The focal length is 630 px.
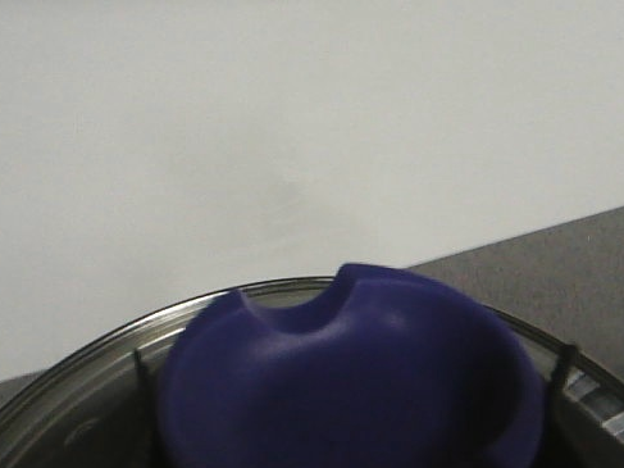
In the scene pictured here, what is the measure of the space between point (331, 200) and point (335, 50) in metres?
0.110

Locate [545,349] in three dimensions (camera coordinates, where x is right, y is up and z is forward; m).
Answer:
(0.071, -0.035, 0.190)

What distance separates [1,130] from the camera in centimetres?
34.4

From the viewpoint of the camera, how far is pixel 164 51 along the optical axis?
0.361m

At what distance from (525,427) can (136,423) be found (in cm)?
5.2

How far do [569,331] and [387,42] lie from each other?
235 millimetres

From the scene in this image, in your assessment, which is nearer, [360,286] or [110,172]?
[360,286]

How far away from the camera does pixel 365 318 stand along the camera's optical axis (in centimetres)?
10.8

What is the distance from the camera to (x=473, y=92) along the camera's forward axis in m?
0.469

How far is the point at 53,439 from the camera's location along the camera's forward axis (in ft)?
0.581

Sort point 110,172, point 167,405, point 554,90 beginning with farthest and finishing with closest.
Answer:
point 554,90 > point 110,172 > point 167,405

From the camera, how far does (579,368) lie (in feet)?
0.627

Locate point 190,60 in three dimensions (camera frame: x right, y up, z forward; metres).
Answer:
(-0.070, 0.101, 0.369)

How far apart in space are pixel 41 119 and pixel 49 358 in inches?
6.23

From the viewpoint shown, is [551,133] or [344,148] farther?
[551,133]

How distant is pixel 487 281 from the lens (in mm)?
462

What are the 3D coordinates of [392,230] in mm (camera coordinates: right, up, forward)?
(65, 3, 500)

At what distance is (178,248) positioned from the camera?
1.399ft

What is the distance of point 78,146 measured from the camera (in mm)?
365

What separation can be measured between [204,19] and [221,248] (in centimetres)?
15.4

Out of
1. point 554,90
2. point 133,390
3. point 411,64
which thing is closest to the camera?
point 133,390

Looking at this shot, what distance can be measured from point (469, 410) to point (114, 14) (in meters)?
0.313

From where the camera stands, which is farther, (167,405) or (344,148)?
(344,148)
